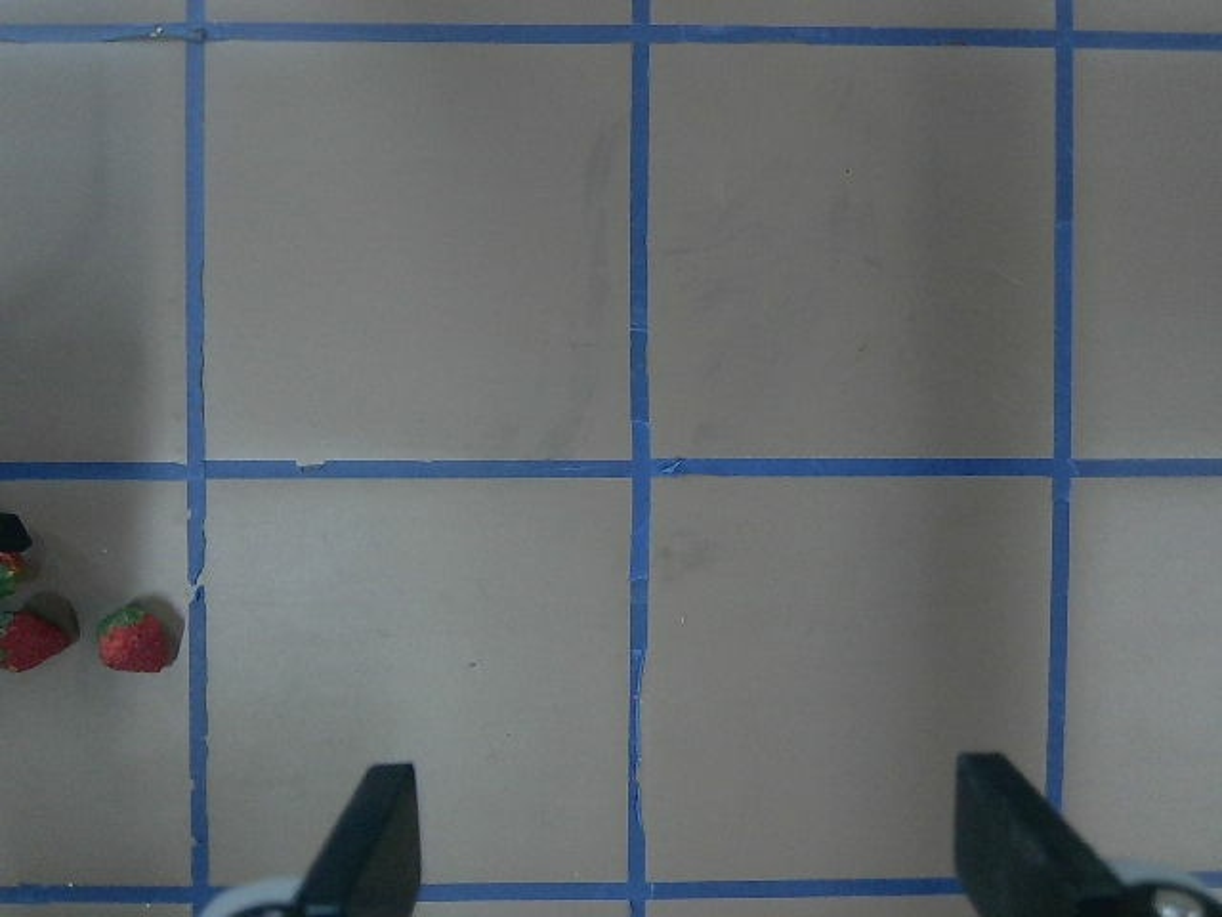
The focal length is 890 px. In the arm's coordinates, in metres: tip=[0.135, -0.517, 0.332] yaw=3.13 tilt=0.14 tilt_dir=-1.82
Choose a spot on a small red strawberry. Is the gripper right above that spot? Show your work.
Small red strawberry: at (134, 640)
Going straight down, the gripper lands at: (623, 585)
Error right in the image ≈ -0.259 m
Error up in the image ≈ -0.019 m
Image right, in the arm's axes = (cos(yaw), sin(yaw)) = (cos(3.13), sin(3.13)) = (-1.000, 0.012)
Image up, in the arm's axes = (-sin(yaw), cos(yaw)) = (-0.012, -1.000)
Move = error right × image right + error up × image up = -0.259 × (-1.000, 0.012) + (-0.019) × (-0.012, -1.000) = (0.259, 0.016) m
Goal = tip + move = (0.135, -0.517) + (0.259, 0.016) = (0.394, -0.501) m
Distance to move = √(0.259² + 0.016²) = 0.259 m
Lined up (within 0.02 m)? 0.259 ≥ 0.02, so no
